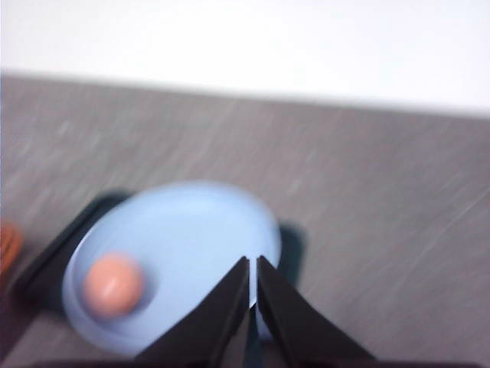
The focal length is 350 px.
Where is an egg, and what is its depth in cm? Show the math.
Pixel: (112, 281)
Edges: (113, 253), (113, 317)
Apparent size = 317 − 253 = 64 px
Real size ≈ 5.4 cm
Distance from the camera = focal length × real size ÷ apparent size = 350 × 5.4 ÷ 64 = 29.5 cm
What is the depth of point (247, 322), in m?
0.106
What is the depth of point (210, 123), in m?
0.610
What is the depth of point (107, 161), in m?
0.518
